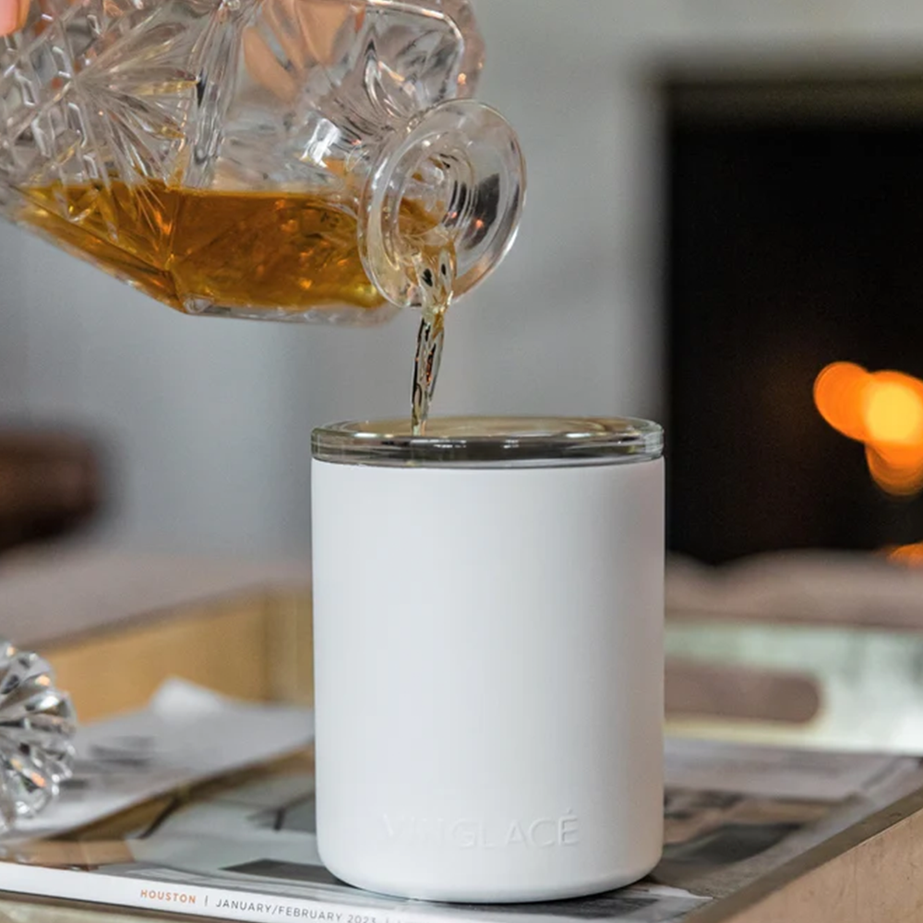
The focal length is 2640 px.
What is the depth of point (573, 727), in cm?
62.0
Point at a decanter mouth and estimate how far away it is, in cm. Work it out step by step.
Pixel: (441, 203)
Edge pixels: (395, 303), (485, 105)
Size in pixels = sqrt((485 - 395)**2 + (303 - 105)**2) = 217 px
Real size ~ 5.3 cm
Distance = focal length * real size / size in pixels = 2640 * 5.3 / 217 = 64.5 cm
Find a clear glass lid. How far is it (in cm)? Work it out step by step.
Pixel: (489, 441)
Edge pixels: (312, 444), (661, 441)
Size in pixels = sqrt((661 - 312)**2 + (444 - 441)**2) = 349 px
Real size ~ 8.2 cm
Distance = focal length * real size / size in pixels = 2640 * 8.2 / 349 = 62.0 cm
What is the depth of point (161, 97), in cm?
67.1
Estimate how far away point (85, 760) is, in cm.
77.2
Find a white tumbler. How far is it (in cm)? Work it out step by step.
Pixel: (489, 654)
Edge pixels: (489, 418), (489, 898)
Size in pixels = 898 - 418 = 480 px
Real size ~ 11.3 cm
Distance = focal length * real size / size in pixels = 2640 * 11.3 / 480 = 62.2 cm
